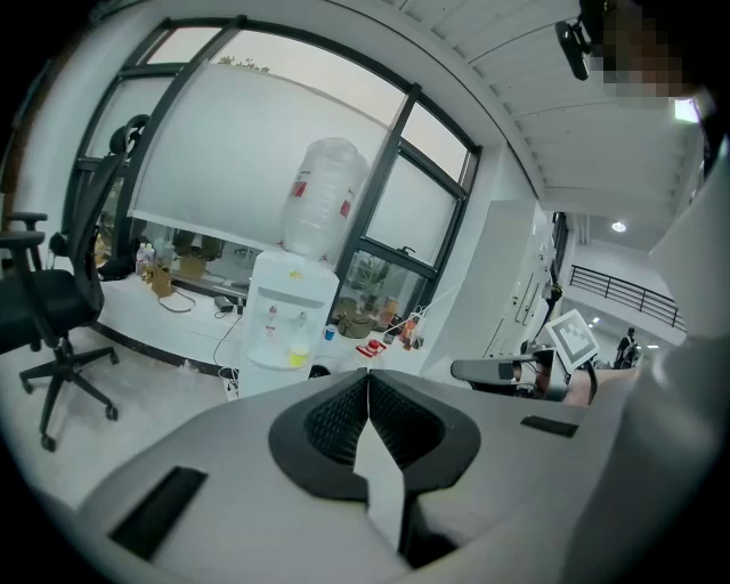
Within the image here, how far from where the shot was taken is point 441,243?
1582mm

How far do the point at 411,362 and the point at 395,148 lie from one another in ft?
5.742

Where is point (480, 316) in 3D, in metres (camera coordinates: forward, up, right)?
(1.165, -0.200, 0.873)

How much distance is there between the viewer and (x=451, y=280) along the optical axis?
4.895 feet

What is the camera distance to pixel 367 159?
109.4 cm

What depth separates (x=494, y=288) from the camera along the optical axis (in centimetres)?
111.7

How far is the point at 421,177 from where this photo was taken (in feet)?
4.245

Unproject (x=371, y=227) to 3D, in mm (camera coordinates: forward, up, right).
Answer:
(1269, 479, 41)

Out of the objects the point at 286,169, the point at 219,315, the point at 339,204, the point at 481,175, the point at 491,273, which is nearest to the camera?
the point at 339,204

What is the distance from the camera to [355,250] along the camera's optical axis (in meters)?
1.206

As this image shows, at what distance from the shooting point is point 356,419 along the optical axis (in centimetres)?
9.0

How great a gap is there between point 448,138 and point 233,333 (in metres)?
2.445

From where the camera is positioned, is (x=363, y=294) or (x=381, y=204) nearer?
(x=381, y=204)

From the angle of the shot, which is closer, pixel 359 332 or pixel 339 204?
pixel 339 204

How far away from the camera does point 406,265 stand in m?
1.452

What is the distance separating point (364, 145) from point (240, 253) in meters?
1.208

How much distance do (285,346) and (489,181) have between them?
6.844 feet

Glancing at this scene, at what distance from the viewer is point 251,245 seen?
100.1 centimetres

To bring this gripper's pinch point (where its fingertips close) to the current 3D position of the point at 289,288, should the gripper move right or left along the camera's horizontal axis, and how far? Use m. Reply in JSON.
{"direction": "left", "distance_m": 0.274}

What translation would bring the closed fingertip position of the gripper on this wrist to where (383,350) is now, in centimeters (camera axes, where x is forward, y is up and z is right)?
(93.7, -32.8, 10.5)

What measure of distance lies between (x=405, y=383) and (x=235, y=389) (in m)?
1.151

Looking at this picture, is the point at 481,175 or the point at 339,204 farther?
the point at 481,175

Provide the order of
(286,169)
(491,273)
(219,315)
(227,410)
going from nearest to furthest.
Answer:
1. (227,410)
2. (219,315)
3. (286,169)
4. (491,273)

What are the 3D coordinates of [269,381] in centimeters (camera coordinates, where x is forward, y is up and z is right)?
(64.3, -39.8, -41.8)

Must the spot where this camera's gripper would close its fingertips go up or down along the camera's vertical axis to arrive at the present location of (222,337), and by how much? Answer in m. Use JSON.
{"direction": "down", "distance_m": 0.205}

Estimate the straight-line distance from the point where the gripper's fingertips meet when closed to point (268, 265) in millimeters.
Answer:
545

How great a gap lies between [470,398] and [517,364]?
16.9cm
